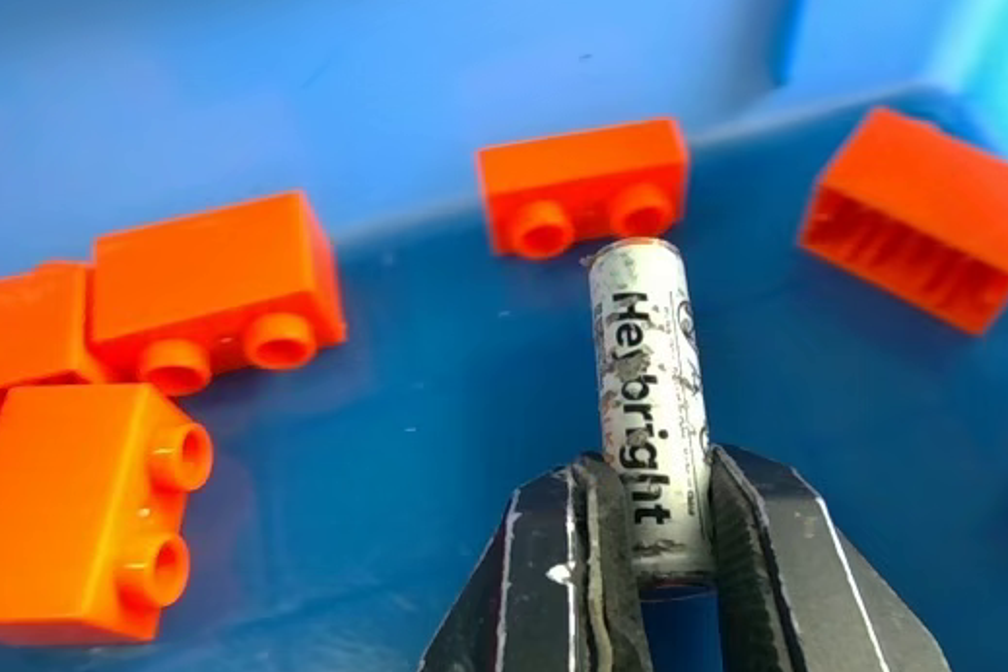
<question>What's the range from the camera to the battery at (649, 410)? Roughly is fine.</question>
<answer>Roughly 10 centimeters</answer>
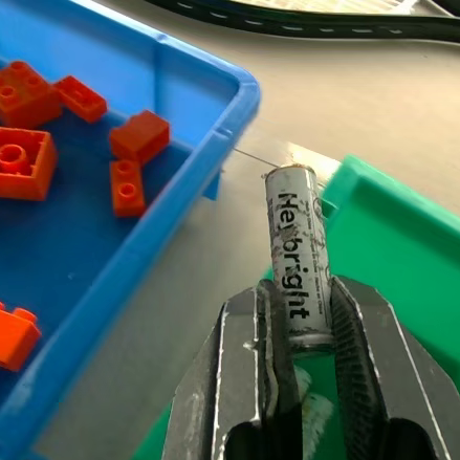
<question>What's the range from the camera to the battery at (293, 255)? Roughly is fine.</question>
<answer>Roughly 10 centimeters</answer>
